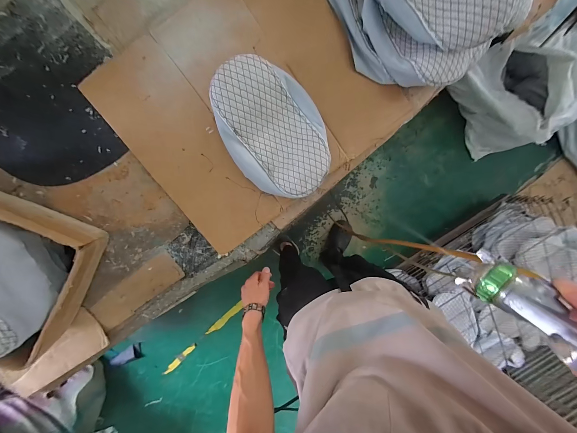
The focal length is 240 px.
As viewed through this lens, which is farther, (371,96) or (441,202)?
(441,202)

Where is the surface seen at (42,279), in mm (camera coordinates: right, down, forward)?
(-470, 119, 465)

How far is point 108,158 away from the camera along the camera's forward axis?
1.873 ft

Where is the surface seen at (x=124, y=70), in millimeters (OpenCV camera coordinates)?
(-371, -329, 550)

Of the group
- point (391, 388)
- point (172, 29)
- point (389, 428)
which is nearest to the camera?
point (389, 428)

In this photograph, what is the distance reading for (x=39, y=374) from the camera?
60.3 cm

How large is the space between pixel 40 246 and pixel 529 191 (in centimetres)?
219.1

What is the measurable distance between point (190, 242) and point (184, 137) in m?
0.26

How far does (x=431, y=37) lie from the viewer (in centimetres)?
50.8

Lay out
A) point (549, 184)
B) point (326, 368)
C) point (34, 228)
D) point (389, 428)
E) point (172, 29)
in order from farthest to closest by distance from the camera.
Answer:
1. point (549, 184)
2. point (172, 29)
3. point (34, 228)
4. point (326, 368)
5. point (389, 428)

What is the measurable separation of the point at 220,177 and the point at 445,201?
1.36 metres

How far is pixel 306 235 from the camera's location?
1.40m

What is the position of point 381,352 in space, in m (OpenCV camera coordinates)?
(0.135, 0.199, 0.356)

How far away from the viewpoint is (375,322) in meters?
0.37

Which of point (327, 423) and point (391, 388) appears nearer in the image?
point (327, 423)

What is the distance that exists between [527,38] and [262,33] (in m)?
1.32

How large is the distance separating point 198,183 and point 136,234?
0.20 m

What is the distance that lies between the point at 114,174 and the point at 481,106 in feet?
5.26

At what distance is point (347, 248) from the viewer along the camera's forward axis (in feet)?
4.57

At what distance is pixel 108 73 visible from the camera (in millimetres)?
549

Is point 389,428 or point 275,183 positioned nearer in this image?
point 389,428

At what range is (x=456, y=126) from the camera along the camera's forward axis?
55.30 inches

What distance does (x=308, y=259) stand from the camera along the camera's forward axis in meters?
1.41
